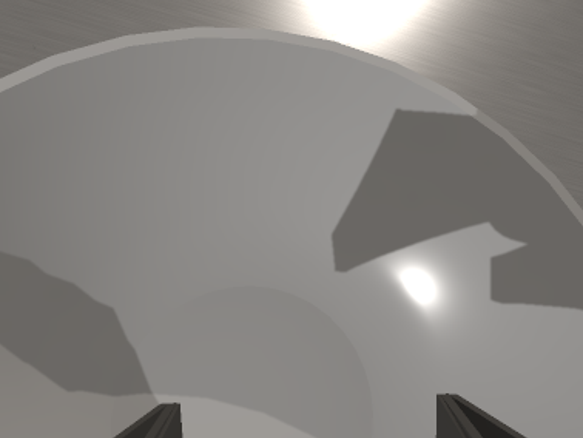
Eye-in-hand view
Input: Would the bowl at (258, 290) be more than 24cm from the camera in this shot? Answer yes or no.
Output: No.
Input: Need to know the nearer one: the spot at pixel (3, 45) or the spot at pixel (441, 39). Use a full sentence.
Output: For the spot at pixel (3, 45) versus the spot at pixel (441, 39), closer to the camera is the spot at pixel (3, 45).
Input: Estimate the distance between the camera and the spot at pixel (162, 147). Round it. Use a full sentence.
Output: Measured from the camera, the spot at pixel (162, 147) is 13cm away.
Input: How far is the spot at pixel (241, 145) from where the picture was taken? Round it. Use a full sentence.
Output: The spot at pixel (241, 145) has a depth from the camera of 14cm.
